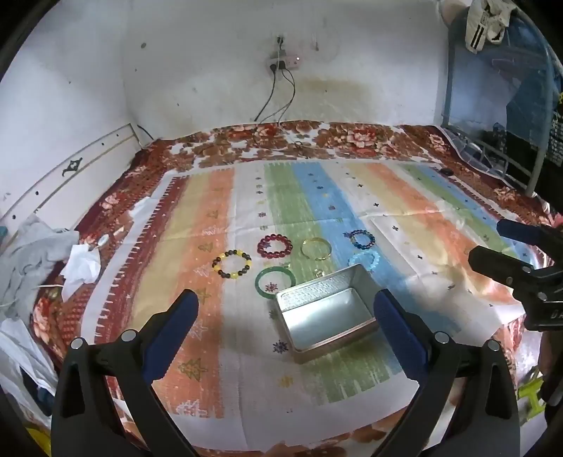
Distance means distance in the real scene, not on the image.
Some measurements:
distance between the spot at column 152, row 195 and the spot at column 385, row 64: 146.2 cm
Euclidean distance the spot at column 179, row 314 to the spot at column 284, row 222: 45.6 cm
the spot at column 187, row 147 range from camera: 99.4 cm
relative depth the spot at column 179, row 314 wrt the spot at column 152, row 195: -59.0 cm
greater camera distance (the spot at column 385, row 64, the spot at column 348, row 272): the spot at column 385, row 64
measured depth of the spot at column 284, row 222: 53.7 cm
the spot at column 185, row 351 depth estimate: 26.9 cm
